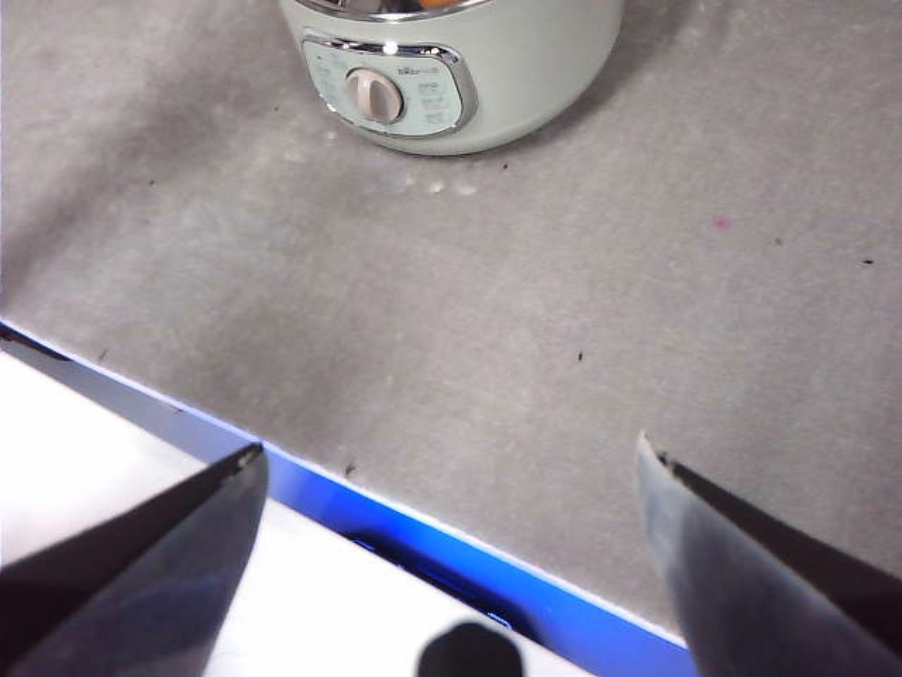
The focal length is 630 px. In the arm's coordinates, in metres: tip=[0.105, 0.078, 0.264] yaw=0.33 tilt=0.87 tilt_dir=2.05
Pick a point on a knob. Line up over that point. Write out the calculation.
Knob: at (377, 98)
Going straight down, the gripper lands at: (538, 606)
Gap right in the picture ≈ -0.085 m
Gap up in the picture ≈ 0.292 m
Picture right, in the arm's axes = (cos(yaw), sin(yaw)) = (cos(0.33), sin(0.33)) = (0.946, 0.324)
Picture up, in the arm's axes = (-sin(yaw), cos(yaw)) = (-0.324, 0.946)
Move = gap right × picture right + gap up × picture up = -0.085 × (0.946, 0.324) + 0.292 × (-0.324, 0.946) = (-0.175, 0.249) m
Target = tip + move = (0.105, 0.078) + (-0.175, 0.249) = (-0.070, 0.327) m
Distance to move = √((-0.175)² + 0.249²) = 0.304 m
Lined up before moving (within 0.02 m)? 0.304 ≥ 0.02, so no
